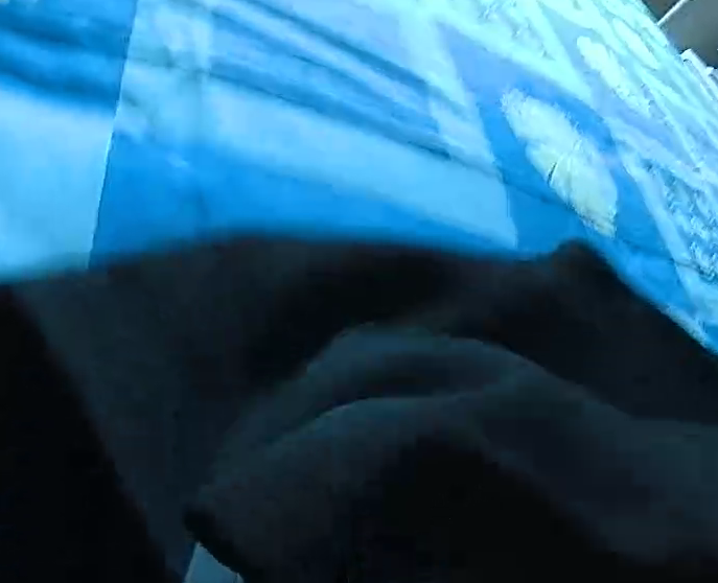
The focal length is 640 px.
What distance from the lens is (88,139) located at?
0.756ft

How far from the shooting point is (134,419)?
161mm

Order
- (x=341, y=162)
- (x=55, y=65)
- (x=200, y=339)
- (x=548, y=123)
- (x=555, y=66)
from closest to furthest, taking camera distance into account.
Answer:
(x=200, y=339)
(x=55, y=65)
(x=341, y=162)
(x=548, y=123)
(x=555, y=66)

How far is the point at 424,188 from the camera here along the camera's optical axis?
334mm

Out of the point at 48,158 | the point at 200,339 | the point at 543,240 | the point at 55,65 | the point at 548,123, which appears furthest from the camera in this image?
the point at 548,123

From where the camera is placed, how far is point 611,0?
43.83 inches

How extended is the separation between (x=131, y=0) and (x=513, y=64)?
35.2 cm

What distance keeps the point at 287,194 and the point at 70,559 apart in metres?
0.176

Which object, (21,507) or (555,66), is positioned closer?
(21,507)

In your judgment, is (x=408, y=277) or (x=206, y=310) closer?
(x=206, y=310)

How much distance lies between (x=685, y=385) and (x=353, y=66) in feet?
0.914

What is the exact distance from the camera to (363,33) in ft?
1.318

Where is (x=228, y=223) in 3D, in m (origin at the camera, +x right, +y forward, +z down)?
(-0.050, 0.245, -0.027)

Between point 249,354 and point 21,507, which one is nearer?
point 21,507

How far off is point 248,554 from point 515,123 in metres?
0.425

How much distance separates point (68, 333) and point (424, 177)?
0.222m

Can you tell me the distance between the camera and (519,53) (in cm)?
56.4

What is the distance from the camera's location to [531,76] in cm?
54.2

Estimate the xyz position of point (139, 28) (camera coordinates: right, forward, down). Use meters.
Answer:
(-0.106, 0.286, -0.131)

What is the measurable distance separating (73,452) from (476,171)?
11.40 inches

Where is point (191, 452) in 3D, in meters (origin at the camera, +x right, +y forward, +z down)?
(-0.045, 0.166, 0.043)

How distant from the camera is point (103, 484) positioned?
14.8cm

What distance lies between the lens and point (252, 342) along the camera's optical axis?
7.77 inches
